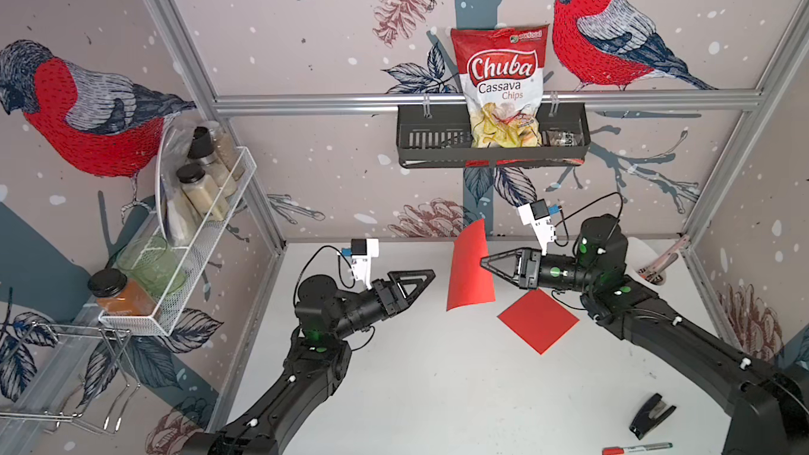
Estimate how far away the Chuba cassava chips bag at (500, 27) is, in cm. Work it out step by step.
Endpoints: (452, 28), (548, 26)
Physical size ≈ 17.9 cm
Size in the image = sqrt((548 - 452)^2 + (28 - 26)^2) = 96 px
Focal length ≈ 430 px
Distance = focal length * physical size / size in the image = 430 * 17.9 / 96 = 80.2 cm
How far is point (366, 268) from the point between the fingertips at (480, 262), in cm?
19.3
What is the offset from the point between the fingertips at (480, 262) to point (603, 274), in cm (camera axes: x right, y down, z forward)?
17.7, 2.0, -10.0
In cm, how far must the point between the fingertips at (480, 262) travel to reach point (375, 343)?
22.5
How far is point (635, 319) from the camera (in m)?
0.593
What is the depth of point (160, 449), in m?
0.809
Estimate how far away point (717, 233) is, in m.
1.182
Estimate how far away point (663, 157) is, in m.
1.122
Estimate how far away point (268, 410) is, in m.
0.507
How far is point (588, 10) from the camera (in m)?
0.845
